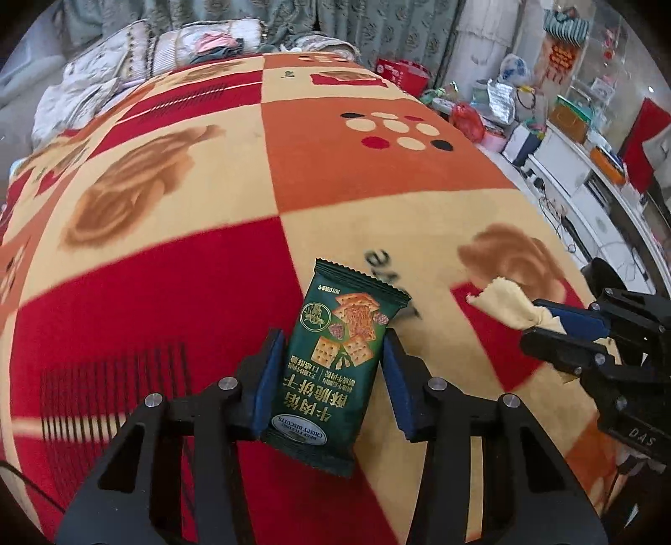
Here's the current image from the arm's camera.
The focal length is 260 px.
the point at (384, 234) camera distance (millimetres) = 188
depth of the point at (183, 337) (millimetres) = 132
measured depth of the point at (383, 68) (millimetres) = 1493
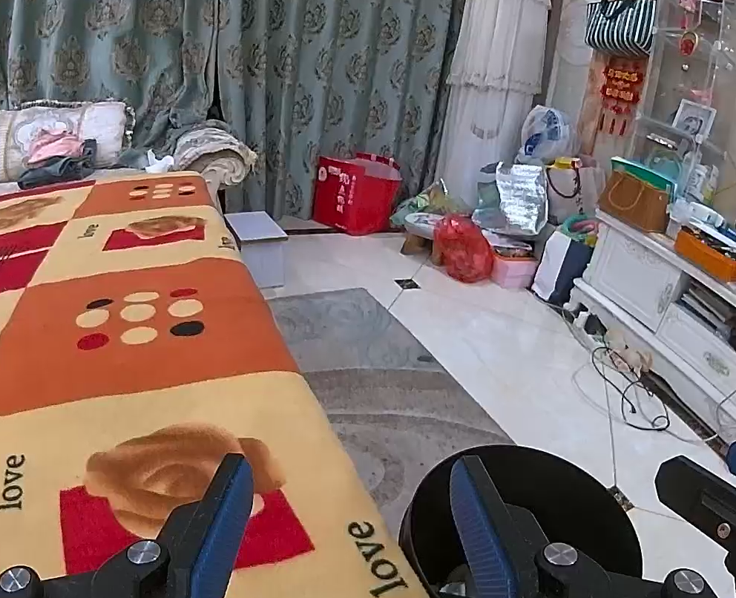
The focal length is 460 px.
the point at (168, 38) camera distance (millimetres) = 1595
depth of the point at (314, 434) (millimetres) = 346
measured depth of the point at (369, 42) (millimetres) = 2076
